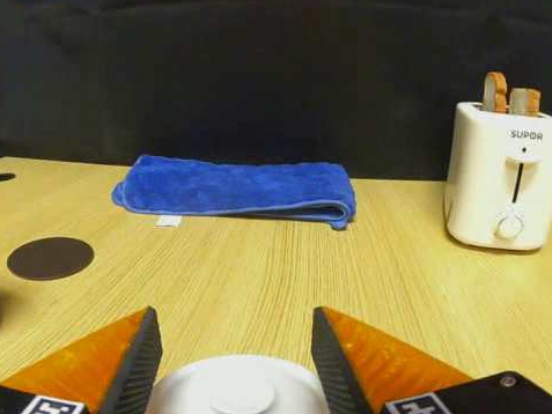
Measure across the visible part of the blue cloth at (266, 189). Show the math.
True size ≈ 29.8 cm
Opposite edges: (125, 178), (353, 197)
Apparent size = √((353 - 125)² + (197 - 178)²) = 229 px
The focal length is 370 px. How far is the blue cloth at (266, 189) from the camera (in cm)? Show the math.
Depth = focal length × true size / apparent size = 370 × 29.8 / 229 = 48.1 cm
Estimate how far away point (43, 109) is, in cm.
62.8
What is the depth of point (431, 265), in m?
0.306
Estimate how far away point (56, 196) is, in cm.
50.1
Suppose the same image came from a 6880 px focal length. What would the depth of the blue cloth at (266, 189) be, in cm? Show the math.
Depth = focal length × true size / apparent size = 6880 × 29.8 / 229 = 895.3 cm
